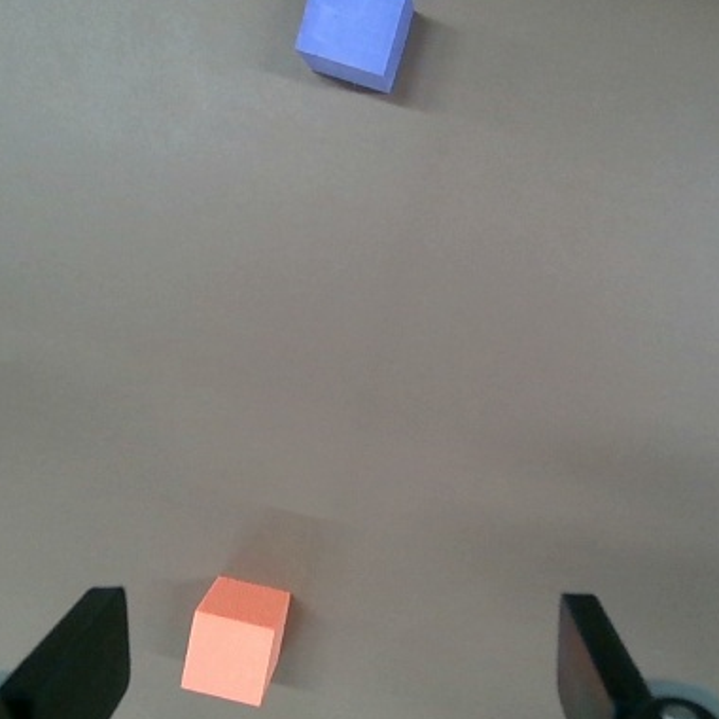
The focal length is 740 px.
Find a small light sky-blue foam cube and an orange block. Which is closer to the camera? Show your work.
Small light sky-blue foam cube: at (352, 33), depth ≈ 46.0 cm
Orange block: at (239, 619), depth ≈ 53.3 cm
Comparison: 46.0 < 53.3
Closer to the camera: small light sky-blue foam cube
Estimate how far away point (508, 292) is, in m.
0.538
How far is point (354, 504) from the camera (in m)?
0.568
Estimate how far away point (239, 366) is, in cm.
55.6
